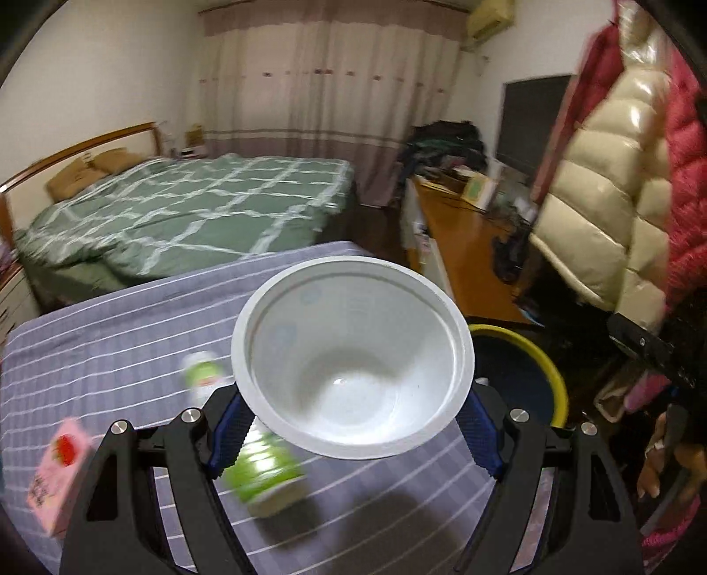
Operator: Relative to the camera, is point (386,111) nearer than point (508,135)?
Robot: No.
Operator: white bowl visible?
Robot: Yes.
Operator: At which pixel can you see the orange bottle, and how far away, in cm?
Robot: I can't spot any orange bottle.
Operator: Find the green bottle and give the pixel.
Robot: (265,473)
